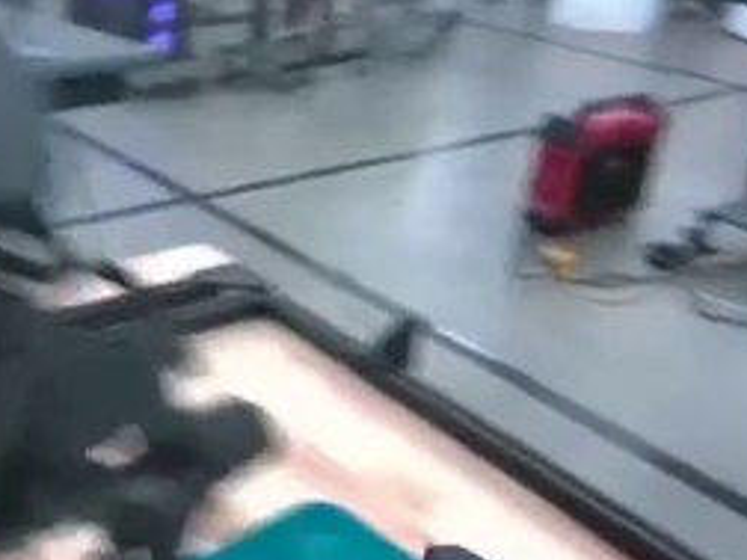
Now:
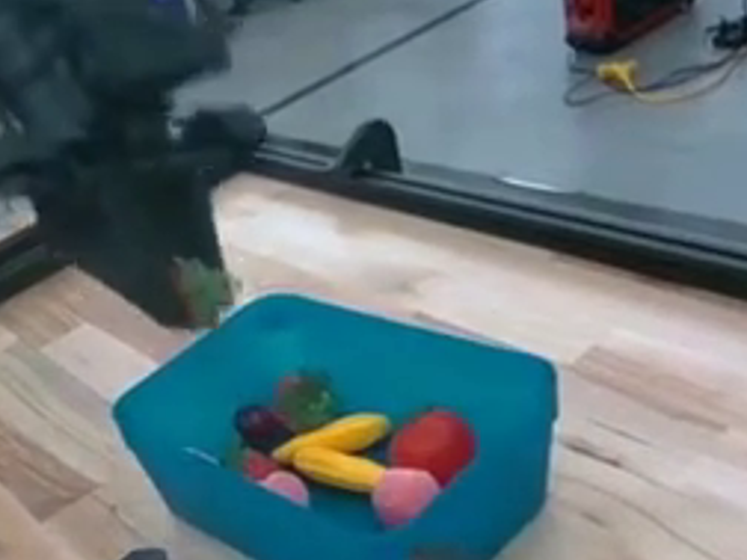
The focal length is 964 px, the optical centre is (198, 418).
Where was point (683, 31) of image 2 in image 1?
[618, 237]
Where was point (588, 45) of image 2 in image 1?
[540, 225]
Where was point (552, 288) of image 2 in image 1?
[550, 548]
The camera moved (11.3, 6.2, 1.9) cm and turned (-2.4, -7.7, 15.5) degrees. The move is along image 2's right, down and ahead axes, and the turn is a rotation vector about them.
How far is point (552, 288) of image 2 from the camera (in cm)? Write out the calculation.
In image 1: (550, 548)
Lens distortion: small
Without the rotation = (550, 548) rotated by (2.4, 7.7, -15.5) degrees = (721, 392)
Shift in x = 721 - 552 = 169 px
Pixels from centre = 721 - 198 = 523 px
Depth = (focal length * move right - pixels from centre * move ahead) / shift = (964 * 11.3 - 523 * 1.9) / 169 = (10893.2 - 993.7) / 169 = 9899.5 / 169 = 58.6 cm
